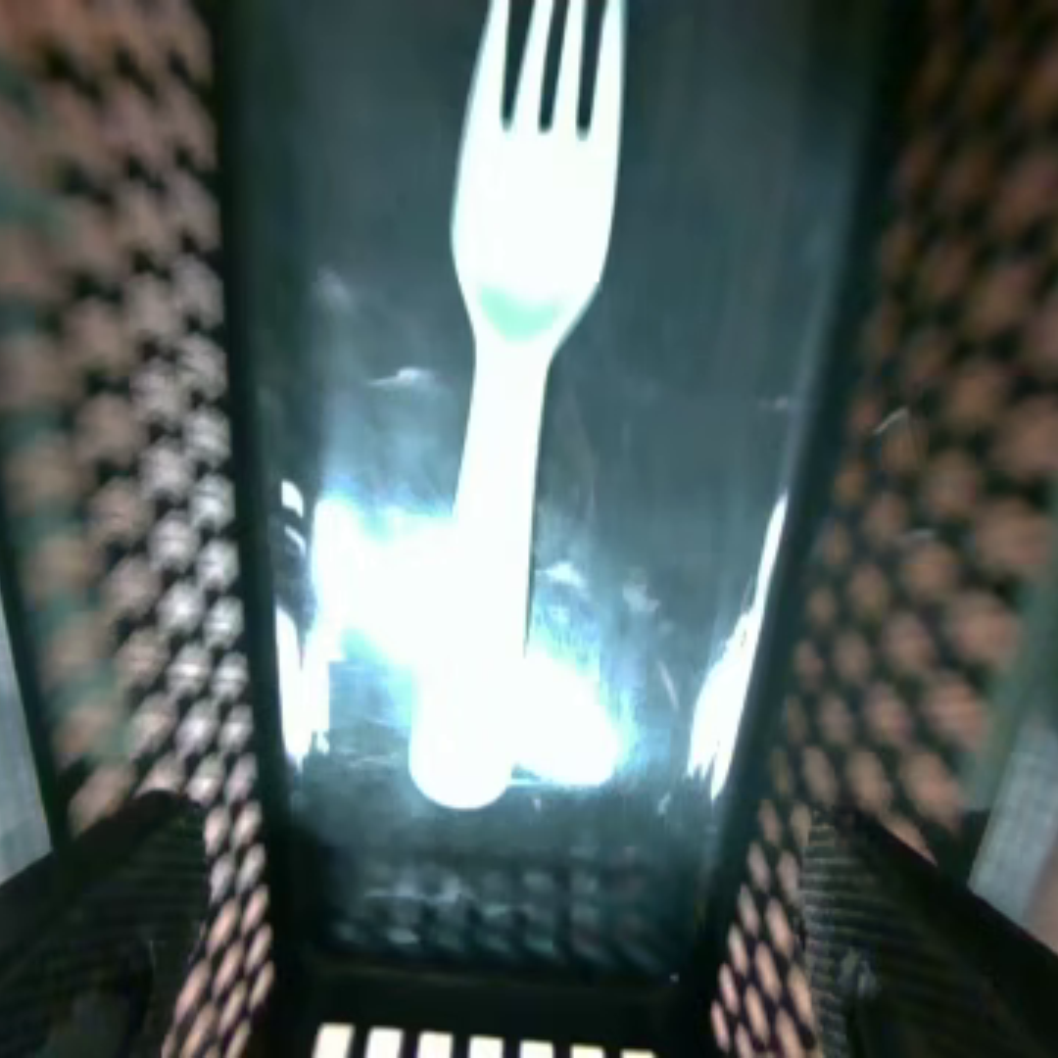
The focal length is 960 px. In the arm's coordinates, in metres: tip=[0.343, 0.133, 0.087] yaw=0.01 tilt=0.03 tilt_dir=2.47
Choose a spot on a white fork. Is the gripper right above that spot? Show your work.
White fork: at (536, 192)
Going straight down, the gripper lands at: (512, 517)
Error right in the image ≈ 0.004 m
Error up in the image ≈ 0.058 m
Image right, in the arm's axes = (cos(yaw), sin(yaw)) = (cos(0.01), sin(0.01)) = (1.000, 0.010)
Image up, in the arm's axes = (-sin(yaw), cos(yaw)) = (-0.010, 1.000)
Move = error right × image right + error up × image up = 0.004 × (1.000, 0.010) + 0.058 × (-0.010, 1.000) = (0.003, 0.058) m
Target = tip + move = (0.343, 0.133) + (0.003, 0.058) = (0.346, 0.191) m
Length of the move = √(0.003² + 0.058²) = 0.058 m
Lined up (within 0.02 m)? 0.058 ≥ 0.02, so no
